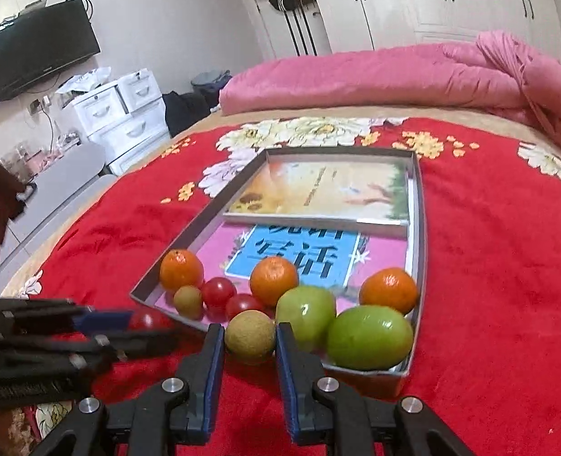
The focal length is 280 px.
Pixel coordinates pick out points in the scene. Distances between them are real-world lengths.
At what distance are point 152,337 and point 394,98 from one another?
0.711 metres

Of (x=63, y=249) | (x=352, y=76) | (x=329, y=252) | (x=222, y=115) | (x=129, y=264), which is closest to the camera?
(x=329, y=252)

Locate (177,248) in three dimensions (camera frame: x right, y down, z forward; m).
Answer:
(-0.103, 0.020, 0.266)

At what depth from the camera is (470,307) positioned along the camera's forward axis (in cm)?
16.8

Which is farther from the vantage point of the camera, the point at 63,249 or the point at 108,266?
the point at 63,249

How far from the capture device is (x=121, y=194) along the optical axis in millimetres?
475

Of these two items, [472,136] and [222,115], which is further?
[222,115]

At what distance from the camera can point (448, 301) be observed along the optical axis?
7.04 inches

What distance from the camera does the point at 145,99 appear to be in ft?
4.434

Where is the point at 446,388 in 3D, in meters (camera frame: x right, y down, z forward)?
(0.106, 0.094, 0.128)

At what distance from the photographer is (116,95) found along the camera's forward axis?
119.1 centimetres

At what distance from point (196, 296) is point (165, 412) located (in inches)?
6.23

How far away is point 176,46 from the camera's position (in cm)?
189.5

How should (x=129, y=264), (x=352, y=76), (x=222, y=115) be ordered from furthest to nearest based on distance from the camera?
(x=222, y=115) → (x=352, y=76) → (x=129, y=264)

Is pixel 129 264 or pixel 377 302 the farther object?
pixel 129 264

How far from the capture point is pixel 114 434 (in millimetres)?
50

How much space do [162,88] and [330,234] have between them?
2175 mm

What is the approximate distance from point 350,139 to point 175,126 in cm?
142.0

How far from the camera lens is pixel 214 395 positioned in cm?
7.2

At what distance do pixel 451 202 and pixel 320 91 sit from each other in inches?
21.01

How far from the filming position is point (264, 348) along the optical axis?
0.337ft

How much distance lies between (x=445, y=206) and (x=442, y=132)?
8.10 inches

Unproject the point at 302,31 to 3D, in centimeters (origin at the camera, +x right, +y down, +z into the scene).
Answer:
(31.9, -231.0, 266.6)
